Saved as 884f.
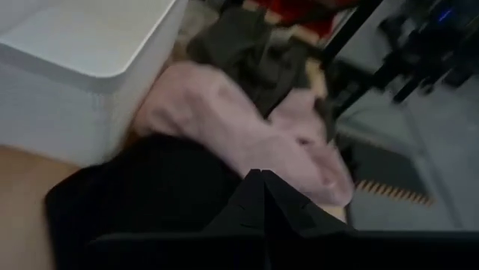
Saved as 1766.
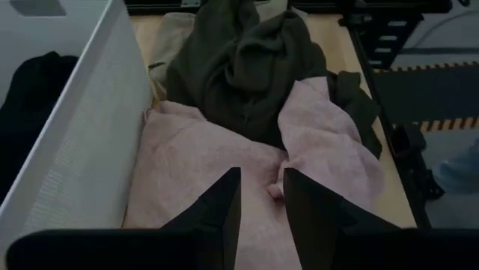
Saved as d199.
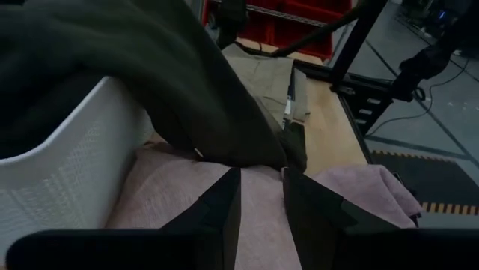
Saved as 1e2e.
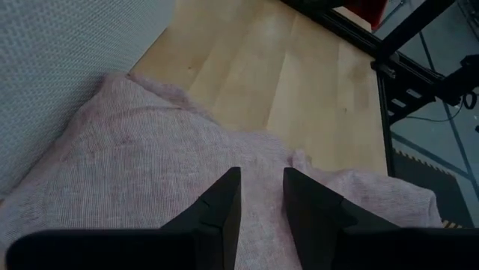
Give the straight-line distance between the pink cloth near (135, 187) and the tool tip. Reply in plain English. The straight-line distance between the gripper tips and the pink cloth near (135, 187) is 9.6 centimeters.
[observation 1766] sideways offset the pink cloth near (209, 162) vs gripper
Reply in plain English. The left/right displacement of the pink cloth near (209, 162) relative to the tool tip is 5.2 centimeters left.
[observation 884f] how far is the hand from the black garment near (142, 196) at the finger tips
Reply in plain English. The distance from the fingertips to the black garment near (142, 196) is 23.7 centimeters.
